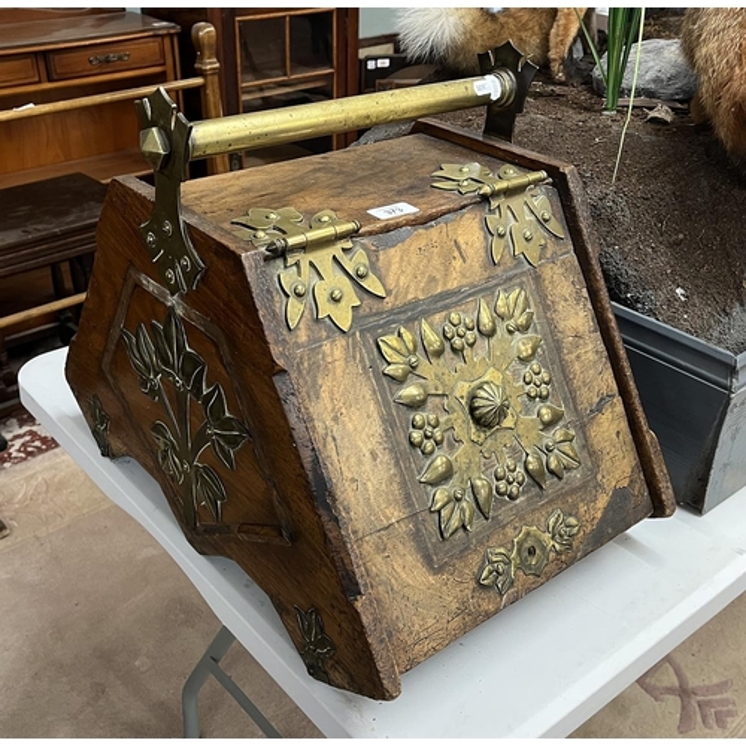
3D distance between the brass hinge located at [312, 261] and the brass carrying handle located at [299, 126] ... 126 mm
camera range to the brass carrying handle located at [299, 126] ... 993 mm
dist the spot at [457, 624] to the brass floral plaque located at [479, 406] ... 172 mm
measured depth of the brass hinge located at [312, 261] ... 940 mm
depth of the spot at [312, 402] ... 917 mm
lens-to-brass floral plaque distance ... 988 mm
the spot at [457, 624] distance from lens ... 959 mm
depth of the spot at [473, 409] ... 991 mm
